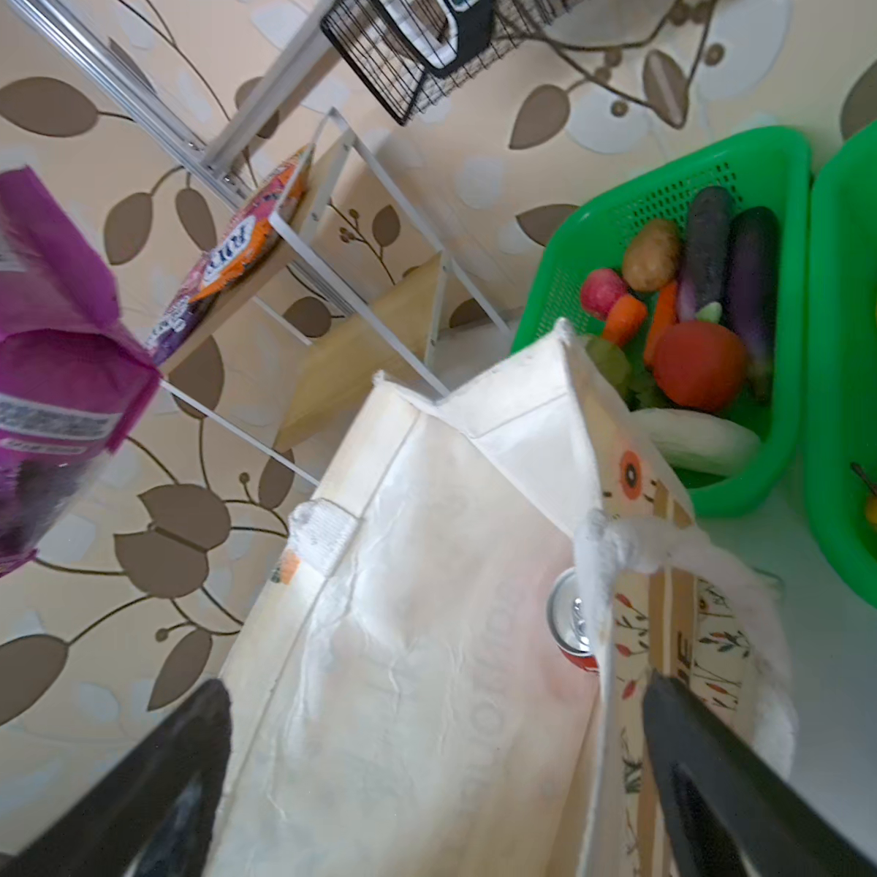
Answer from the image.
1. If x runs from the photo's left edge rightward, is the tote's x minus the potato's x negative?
yes
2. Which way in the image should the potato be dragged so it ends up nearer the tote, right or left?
left
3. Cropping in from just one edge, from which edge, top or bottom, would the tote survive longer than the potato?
top
